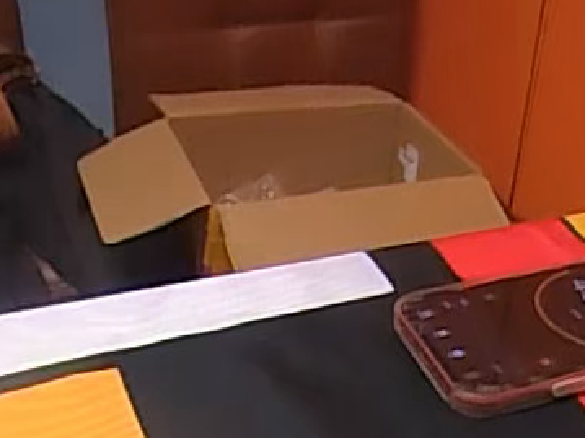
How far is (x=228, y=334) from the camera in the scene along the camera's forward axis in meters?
0.448

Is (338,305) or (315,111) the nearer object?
(338,305)

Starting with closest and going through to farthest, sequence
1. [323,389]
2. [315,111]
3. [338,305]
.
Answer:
[323,389] → [338,305] → [315,111]

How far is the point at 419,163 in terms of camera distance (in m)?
1.145

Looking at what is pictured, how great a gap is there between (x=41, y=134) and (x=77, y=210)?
0.291 feet

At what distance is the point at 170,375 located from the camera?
16.83 inches

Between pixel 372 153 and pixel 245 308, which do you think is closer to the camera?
pixel 245 308

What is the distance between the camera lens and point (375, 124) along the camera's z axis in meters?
1.151

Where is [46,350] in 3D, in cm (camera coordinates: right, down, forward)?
(-10.4, 5.7, 43.2)

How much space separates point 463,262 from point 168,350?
0.569 feet

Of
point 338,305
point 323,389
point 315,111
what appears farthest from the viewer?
point 315,111

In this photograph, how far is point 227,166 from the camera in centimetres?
118.0

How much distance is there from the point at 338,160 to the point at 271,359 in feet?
2.465

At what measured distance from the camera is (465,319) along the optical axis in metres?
0.437

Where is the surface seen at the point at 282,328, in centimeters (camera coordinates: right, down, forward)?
(-0.4, 5.1, 45.8)

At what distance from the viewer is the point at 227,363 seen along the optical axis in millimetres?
429

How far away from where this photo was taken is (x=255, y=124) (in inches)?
44.81

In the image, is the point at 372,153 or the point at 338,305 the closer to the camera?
the point at 338,305

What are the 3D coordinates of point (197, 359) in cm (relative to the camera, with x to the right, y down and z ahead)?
(-4.1, 6.2, 43.3)

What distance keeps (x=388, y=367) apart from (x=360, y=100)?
2.523ft

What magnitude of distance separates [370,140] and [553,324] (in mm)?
731

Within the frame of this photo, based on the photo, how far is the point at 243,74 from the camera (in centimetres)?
140.7

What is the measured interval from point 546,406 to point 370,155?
0.775 meters
